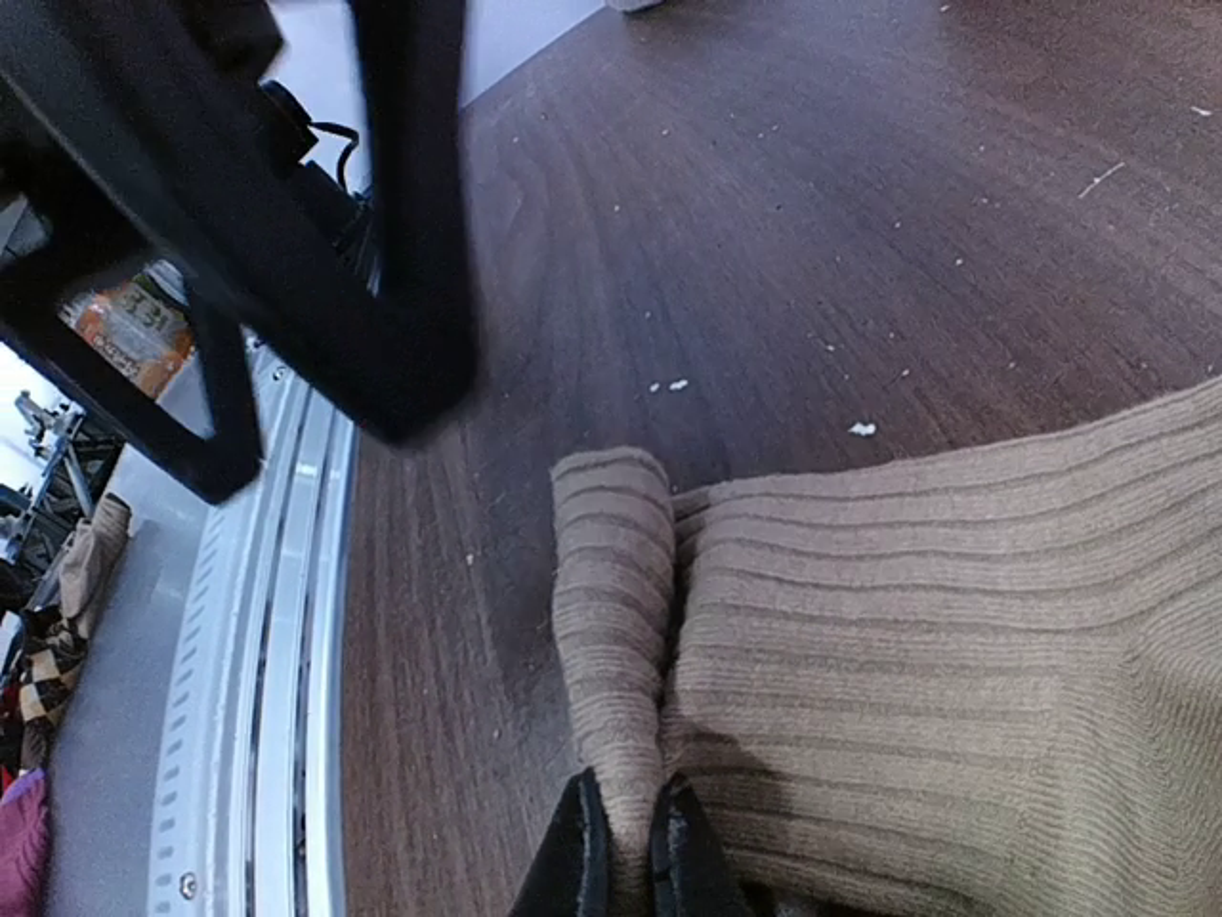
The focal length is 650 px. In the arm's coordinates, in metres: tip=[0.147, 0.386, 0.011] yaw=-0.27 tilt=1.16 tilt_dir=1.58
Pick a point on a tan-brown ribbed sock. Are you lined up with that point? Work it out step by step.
Tan-brown ribbed sock: at (944, 705)
Going straight down, the gripper lands at: (662, 806)
Error right in the image ≈ 0.049 m
Error up in the image ≈ 0.007 m
Image right, in the arm's axes = (cos(yaw), sin(yaw)) = (cos(-0.27), sin(-0.27)) = (0.964, -0.267)
Image up, in the arm's axes = (-sin(yaw), cos(yaw)) = (0.267, 0.964)
Move = error right × image right + error up × image up = 0.049 × (0.964, -0.267) + 0.007 × (0.267, 0.964) = (0.049, -0.006) m
New position = tip + move = (0.147, 0.386) + (0.049, -0.006) = (0.196, 0.380) m
Distance to move = √(0.049² + (-0.006)²) = 0.049 m
Lined up (within 0.02 m)? 0.049 ≥ 0.02, so no
